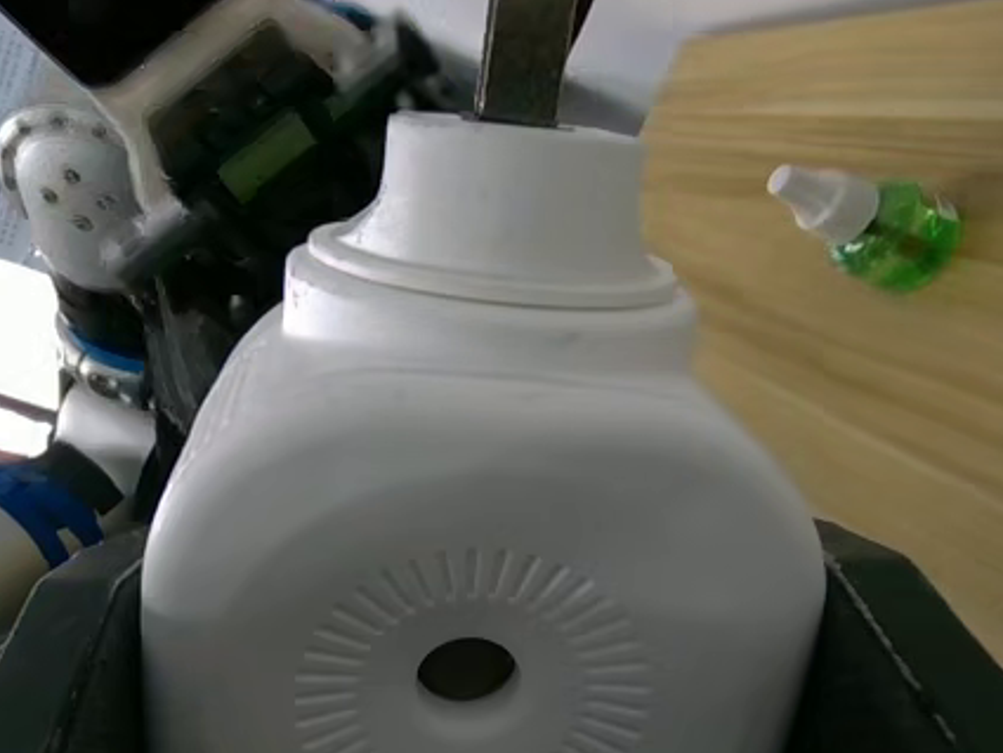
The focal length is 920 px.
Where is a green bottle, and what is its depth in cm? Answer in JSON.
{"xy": [893, 234], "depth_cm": 38.1}
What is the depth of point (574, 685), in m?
0.08
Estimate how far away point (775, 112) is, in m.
0.53
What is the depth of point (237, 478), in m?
0.07
